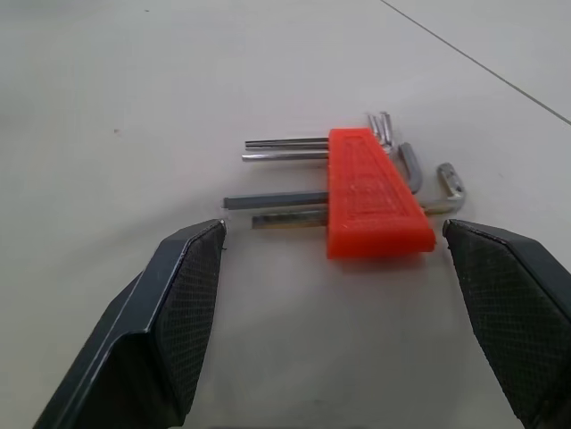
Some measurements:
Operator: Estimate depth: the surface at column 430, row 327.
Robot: ~9.2 centimetres
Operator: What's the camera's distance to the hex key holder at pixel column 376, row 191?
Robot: ~10.3 centimetres
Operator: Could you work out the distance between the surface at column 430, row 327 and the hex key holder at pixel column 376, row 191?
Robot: ~3.9 centimetres
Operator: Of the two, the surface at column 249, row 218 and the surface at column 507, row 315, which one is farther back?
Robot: the surface at column 249, row 218
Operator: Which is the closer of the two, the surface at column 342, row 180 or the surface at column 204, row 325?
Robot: the surface at column 204, row 325
